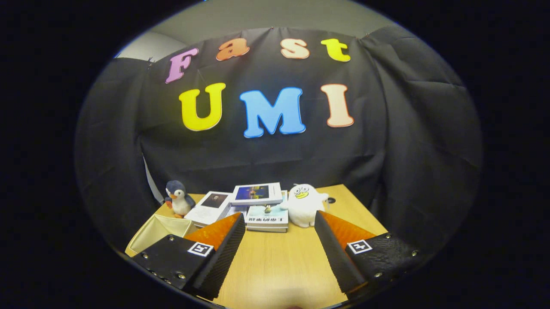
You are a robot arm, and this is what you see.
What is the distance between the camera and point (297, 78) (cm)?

72.8

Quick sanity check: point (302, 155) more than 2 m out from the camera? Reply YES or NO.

NO.

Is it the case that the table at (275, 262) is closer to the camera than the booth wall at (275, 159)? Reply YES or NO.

YES.

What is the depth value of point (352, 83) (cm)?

71.6

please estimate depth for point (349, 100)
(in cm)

75.3

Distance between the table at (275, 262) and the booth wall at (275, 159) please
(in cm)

66.9

